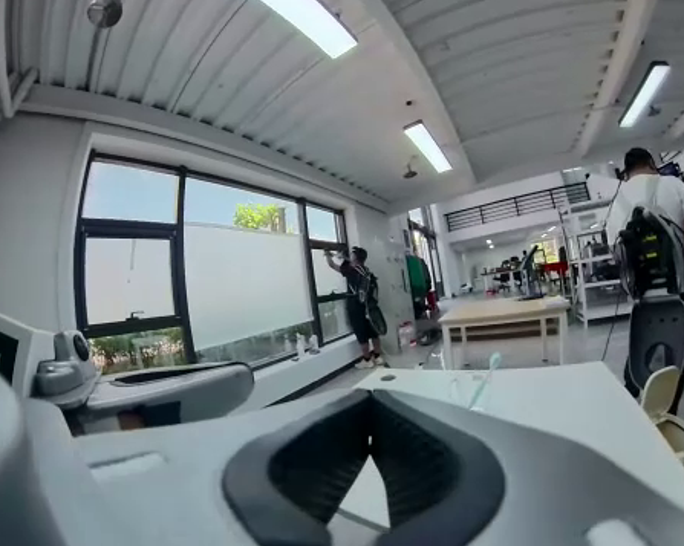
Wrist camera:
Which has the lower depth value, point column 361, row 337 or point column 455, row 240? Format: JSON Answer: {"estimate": "point column 361, row 337"}
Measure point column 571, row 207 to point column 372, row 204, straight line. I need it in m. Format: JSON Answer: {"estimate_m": 3.28}
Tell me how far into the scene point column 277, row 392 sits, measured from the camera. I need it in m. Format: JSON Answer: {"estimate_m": 2.27}
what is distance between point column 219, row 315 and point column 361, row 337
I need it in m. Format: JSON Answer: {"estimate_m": 1.86}
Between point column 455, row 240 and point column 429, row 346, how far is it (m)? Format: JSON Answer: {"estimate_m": 2.69}
